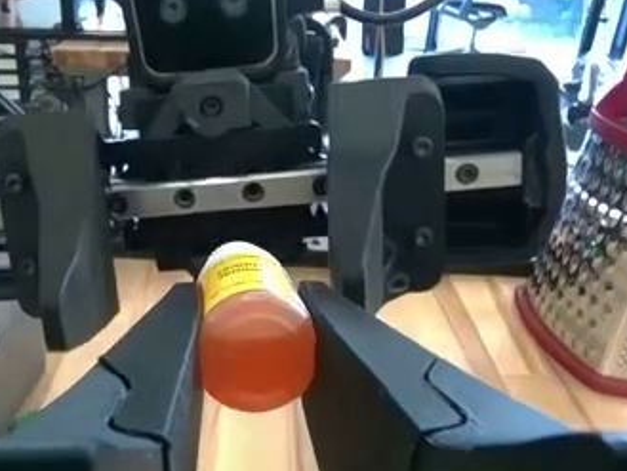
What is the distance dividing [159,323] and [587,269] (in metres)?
0.508

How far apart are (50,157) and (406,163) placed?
0.091 metres

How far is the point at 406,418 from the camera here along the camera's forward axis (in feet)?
0.215

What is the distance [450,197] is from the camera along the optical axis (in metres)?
0.197

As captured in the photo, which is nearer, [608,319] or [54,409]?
[54,409]

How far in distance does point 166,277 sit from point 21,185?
1.512ft

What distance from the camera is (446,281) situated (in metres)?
0.651

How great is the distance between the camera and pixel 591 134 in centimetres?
54.0

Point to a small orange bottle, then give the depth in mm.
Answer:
(252, 338), 90 mm

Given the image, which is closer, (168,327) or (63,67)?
(168,327)

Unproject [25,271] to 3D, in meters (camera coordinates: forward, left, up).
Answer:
(0.162, 0.080, -0.010)

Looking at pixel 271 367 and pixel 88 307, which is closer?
pixel 271 367

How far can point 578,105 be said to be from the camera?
325.9 centimetres

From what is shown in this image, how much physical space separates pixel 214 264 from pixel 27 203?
7.4 cm

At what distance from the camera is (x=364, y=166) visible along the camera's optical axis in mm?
148

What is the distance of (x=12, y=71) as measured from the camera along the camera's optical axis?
1.619 m

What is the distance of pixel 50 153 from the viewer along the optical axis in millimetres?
149

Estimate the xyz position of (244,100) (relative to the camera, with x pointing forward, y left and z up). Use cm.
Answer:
(18.0, 2.0, 4.0)
